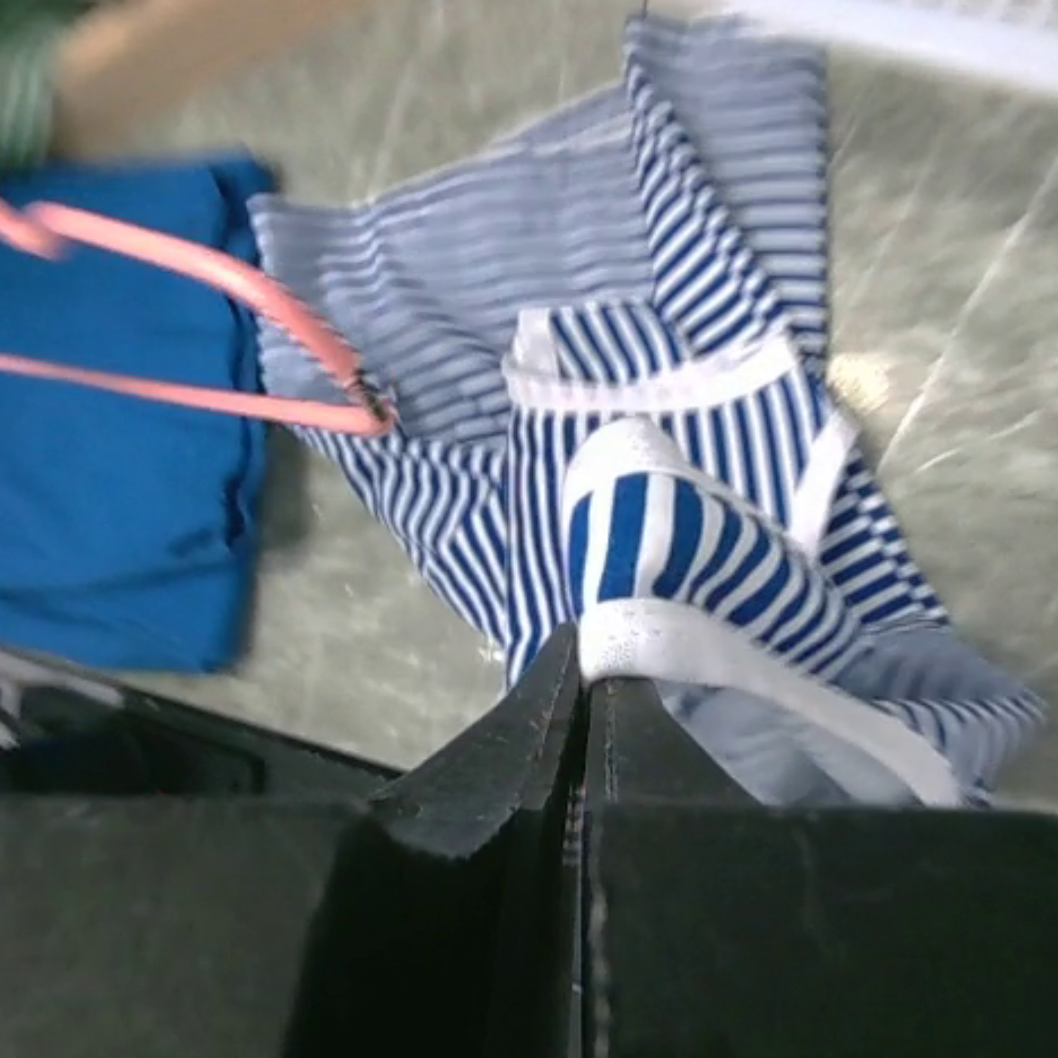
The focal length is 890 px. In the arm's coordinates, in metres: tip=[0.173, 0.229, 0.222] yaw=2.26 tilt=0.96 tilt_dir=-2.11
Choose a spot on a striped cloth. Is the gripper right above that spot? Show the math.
Striped cloth: at (611, 270)
Where the gripper would land: (854, 591)
Error right in the picture: about -0.103 m
Error up in the picture: about 0.134 m
Picture right, in the arm's axes = (cos(yaw), sin(yaw)) = (cos(2.26), sin(2.26)) = (-0.636, 0.772)
Picture up, in the arm's axes = (-sin(yaw), cos(yaw)) = (-0.772, -0.636)
Move = error right * picture right + error up * picture up = -0.103 * (-0.636, 0.772) + 0.134 * (-0.772, -0.636) = (-0.038, -0.165) m
New position = tip + move = (0.173, 0.229) + (-0.038, -0.165) = (0.135, 0.064) m
Length of the move = sqrt((-0.038)^2 + (-0.165)^2) = 0.169 m
Lined up (within 0.02 m)? 0.169 >= 0.02, so no
